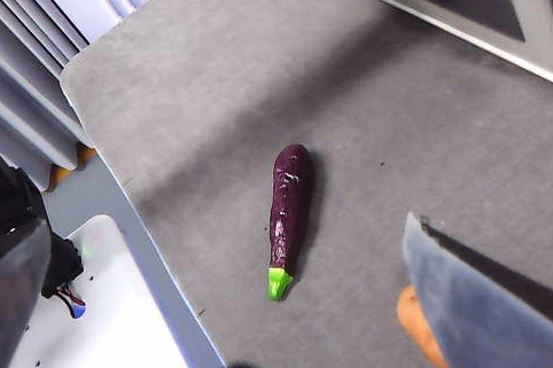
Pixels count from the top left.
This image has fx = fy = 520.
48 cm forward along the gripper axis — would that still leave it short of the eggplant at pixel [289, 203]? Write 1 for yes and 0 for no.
0
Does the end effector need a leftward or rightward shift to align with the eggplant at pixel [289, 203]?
Right, I think.
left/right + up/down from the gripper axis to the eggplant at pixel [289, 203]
It's 5.7 cm to the right and 18.9 cm down.
